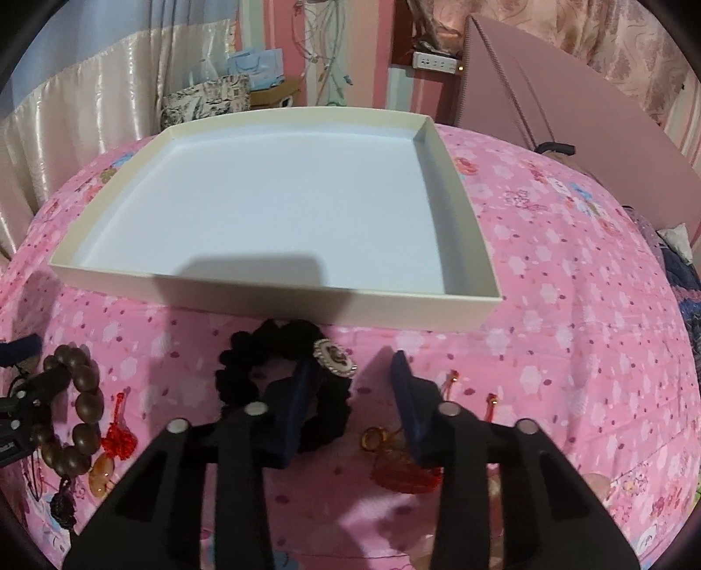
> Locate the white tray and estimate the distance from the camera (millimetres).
(307,303), 120 mm
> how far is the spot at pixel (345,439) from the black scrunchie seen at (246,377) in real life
It comes to 52 mm.
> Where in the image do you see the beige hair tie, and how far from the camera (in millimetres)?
I can't find the beige hair tie in this picture.
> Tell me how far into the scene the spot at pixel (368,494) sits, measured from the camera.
Its depth is about 90 mm.
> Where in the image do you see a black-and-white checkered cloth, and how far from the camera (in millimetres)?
I'd need a view that shows the black-and-white checkered cloth, and this one doesn't.
